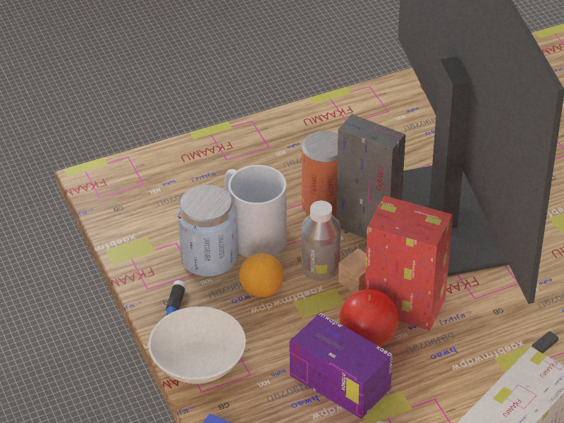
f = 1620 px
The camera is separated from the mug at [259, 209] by 2.2 meters.
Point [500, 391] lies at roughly 2.0 meters from the camera.
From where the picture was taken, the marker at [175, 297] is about 2.2 meters away.
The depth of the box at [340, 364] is 2.1 meters.
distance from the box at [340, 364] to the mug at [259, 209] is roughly 0.3 meters
